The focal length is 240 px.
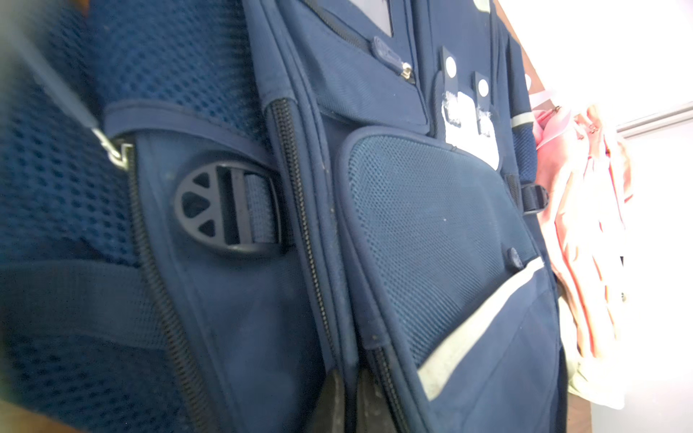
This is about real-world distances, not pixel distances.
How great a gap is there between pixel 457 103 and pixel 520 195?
0.133 metres

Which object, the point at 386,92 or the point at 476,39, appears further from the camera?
the point at 476,39

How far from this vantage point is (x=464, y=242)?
0.442ft

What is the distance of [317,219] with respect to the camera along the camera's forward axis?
0.080m

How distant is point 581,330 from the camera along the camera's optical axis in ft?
1.069

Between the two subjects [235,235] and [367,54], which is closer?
[235,235]

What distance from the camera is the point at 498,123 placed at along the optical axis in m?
0.244

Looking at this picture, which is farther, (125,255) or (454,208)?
(454,208)

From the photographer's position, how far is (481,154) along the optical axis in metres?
0.209

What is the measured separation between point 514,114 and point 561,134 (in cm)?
9.2

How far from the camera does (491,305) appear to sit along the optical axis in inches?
5.08

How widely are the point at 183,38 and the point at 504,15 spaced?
529mm

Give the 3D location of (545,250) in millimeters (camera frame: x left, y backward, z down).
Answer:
(-225, -274, 32)

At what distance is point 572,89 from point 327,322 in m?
0.738

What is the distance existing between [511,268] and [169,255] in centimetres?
19.0

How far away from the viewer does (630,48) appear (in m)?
0.436

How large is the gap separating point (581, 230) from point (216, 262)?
0.384m

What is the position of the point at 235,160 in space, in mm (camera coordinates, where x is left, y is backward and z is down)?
(37, -80, -19)

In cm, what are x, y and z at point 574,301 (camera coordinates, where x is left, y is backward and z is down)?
(-29.0, -30.6, 9.6)

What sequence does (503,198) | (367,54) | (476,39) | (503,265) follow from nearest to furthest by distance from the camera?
1. (367,54)
2. (503,265)
3. (503,198)
4. (476,39)

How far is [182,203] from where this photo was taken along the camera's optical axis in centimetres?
6.9

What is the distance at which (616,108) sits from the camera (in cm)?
55.0

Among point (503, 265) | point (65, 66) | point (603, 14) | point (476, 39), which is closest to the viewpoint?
point (65, 66)
